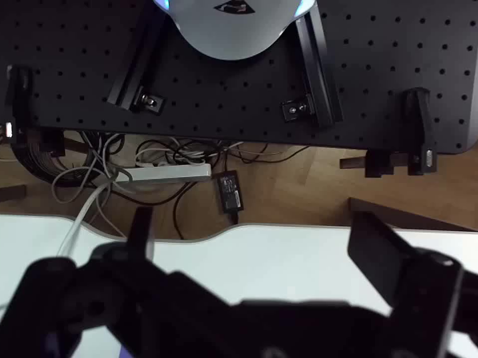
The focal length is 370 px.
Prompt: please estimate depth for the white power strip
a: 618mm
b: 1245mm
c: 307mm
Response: b

